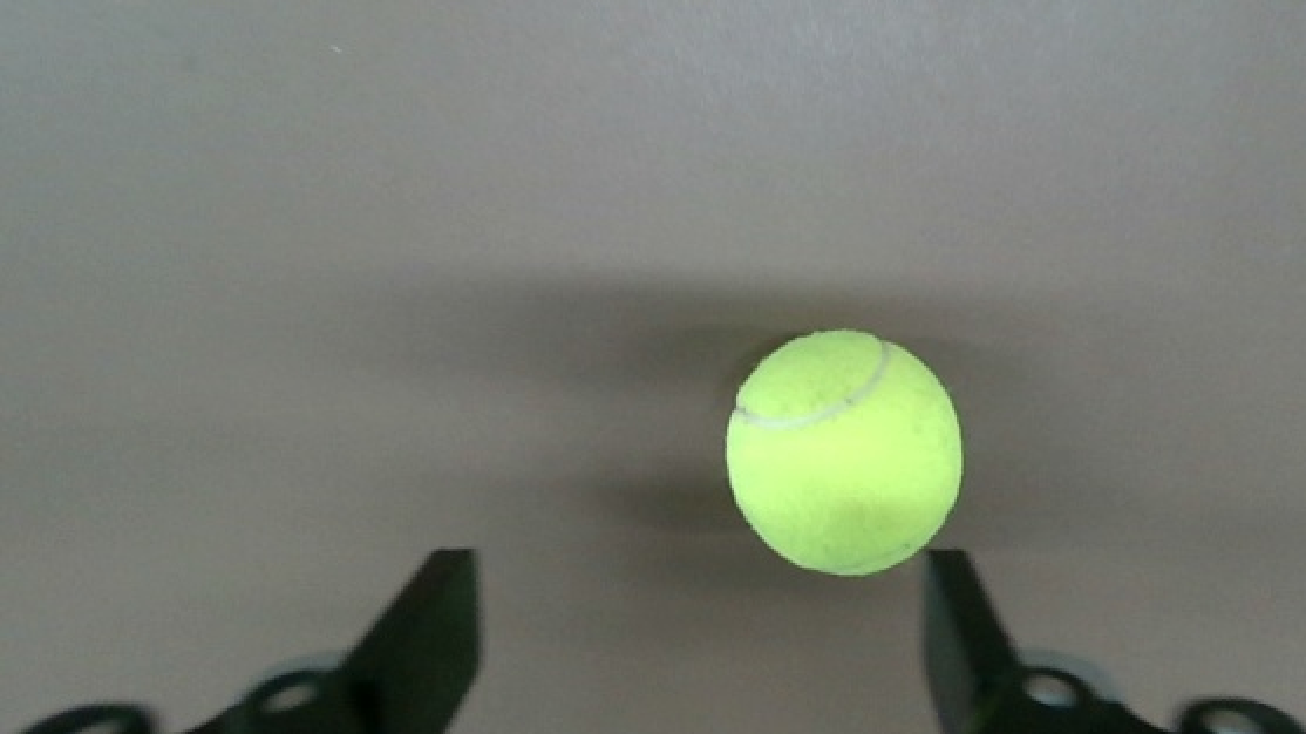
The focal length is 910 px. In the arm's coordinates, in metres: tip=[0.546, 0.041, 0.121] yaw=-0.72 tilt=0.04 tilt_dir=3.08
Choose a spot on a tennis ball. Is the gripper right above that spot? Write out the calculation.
Tennis ball: at (840, 442)
Spot straight below the gripper: (728, 441)
Offset right in the image ≈ 0.029 m
Offset up in the image ≈ 0.005 m
Image right, in the arm's axes = (cos(yaw), sin(yaw)) = (cos(-0.72), sin(-0.72)) = (0.752, -0.659)
Image up, in the arm's axes = (-sin(yaw), cos(yaw)) = (0.659, 0.752)
Move = offset right × image right + offset up × image up = 0.029 × (0.752, -0.659) + 0.005 × (0.659, 0.752) = (0.025, -0.015) m
Target = tip + move = (0.546, 0.041) + (0.025, -0.015) = (0.571, 0.026) m
Distance to move = √(0.025² + (-0.015)²) = 0.029 m
Lined up (within 0.02 m)? 0.029 ≥ 0.02, so no
